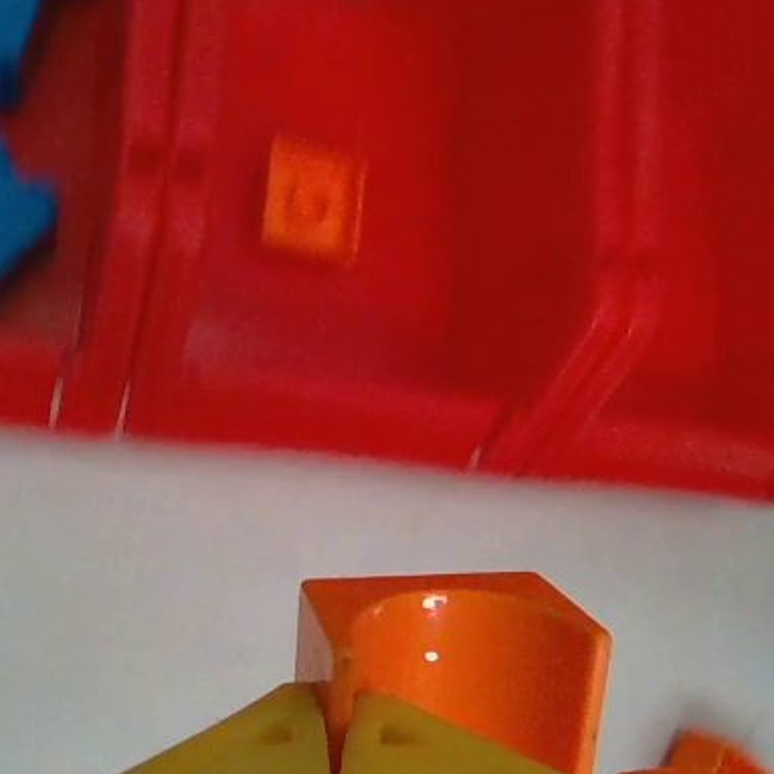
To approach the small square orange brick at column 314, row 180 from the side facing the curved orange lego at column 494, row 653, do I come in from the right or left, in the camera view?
Right
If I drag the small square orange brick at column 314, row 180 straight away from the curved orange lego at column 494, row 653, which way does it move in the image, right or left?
Left
